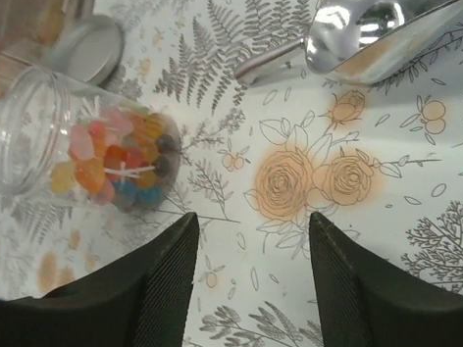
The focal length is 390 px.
Input: Compute the lateral displacement of the jar from the center of the fingertips. (Unit: cm) Use signs: + is right.
Output: -10.9
Input: Compute the lateral displacement of the lid at 86,51 from the center of the fingertips. (Unit: cm) Count right as positive.
Output: -19.0
Input: For this image, determine the depth of the jar. (Unit: cm)
Output: 23.2
